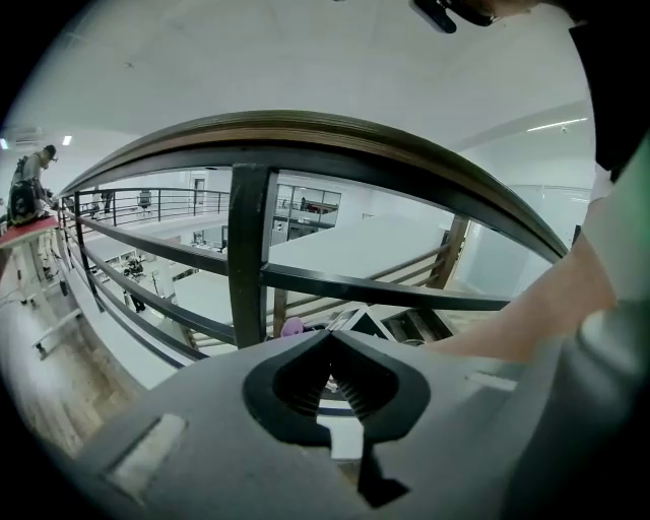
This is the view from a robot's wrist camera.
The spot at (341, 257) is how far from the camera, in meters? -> 1.780
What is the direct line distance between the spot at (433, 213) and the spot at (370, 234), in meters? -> 1.745
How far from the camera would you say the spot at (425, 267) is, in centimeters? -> 172.7
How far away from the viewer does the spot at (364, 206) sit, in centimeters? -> 700.1
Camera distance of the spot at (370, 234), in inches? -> 66.4
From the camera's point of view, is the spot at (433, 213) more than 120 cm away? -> yep
